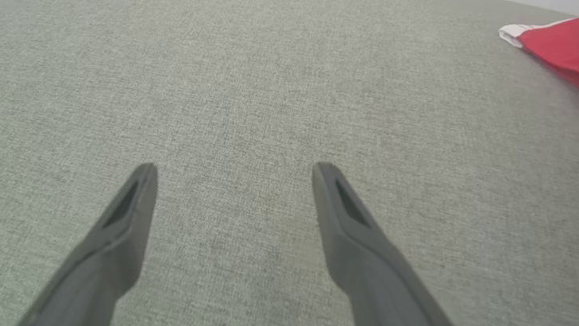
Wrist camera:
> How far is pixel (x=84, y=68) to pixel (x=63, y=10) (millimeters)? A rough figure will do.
89 millimeters
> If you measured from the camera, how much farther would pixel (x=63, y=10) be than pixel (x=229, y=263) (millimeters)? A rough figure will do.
108 millimeters
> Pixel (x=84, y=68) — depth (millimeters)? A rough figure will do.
219 millimeters
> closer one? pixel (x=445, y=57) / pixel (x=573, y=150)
pixel (x=573, y=150)
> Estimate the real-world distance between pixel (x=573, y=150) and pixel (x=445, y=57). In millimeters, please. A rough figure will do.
95 millimeters
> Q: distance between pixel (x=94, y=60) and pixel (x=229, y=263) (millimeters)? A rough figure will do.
159 millimeters
